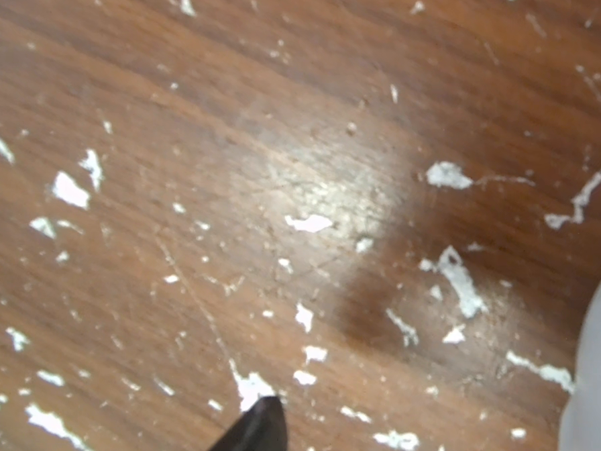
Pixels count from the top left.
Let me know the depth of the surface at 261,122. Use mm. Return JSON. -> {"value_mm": 101}
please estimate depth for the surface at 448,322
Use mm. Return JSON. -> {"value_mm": 100}
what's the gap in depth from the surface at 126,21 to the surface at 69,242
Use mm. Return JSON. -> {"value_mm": 37}
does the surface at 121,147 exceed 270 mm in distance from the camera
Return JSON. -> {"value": false}
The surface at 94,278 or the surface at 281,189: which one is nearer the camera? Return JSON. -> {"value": "surface at 281,189"}
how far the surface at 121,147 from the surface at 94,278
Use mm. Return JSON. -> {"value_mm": 40}
